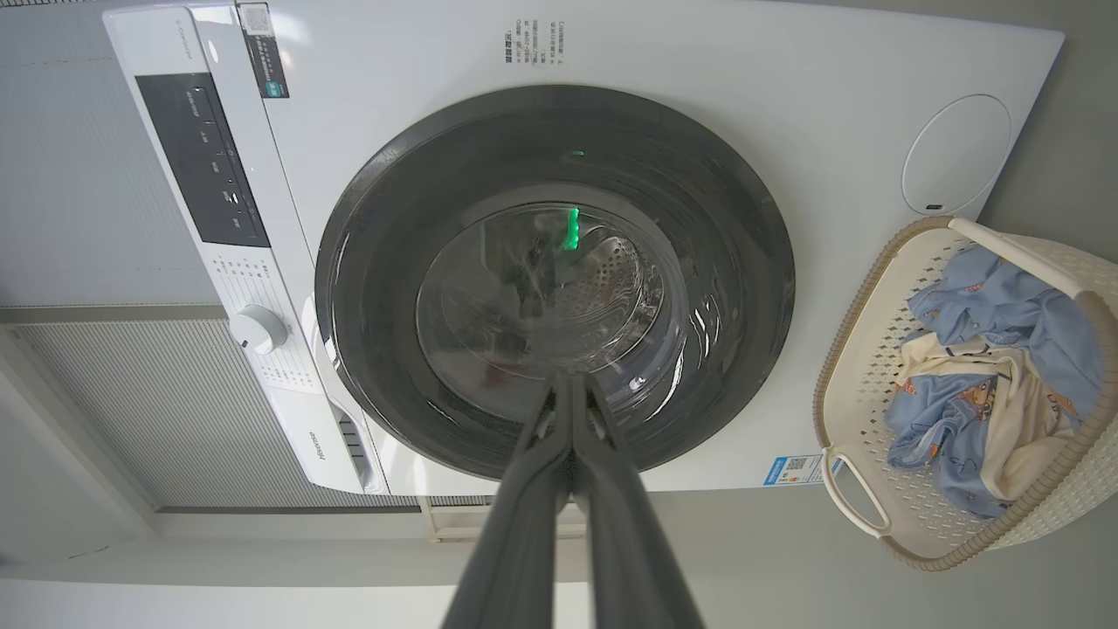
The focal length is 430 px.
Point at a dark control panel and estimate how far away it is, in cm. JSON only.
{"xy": [197, 157], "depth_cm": 35.9}
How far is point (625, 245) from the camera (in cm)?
44.7
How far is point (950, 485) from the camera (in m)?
0.405
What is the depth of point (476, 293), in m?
0.472
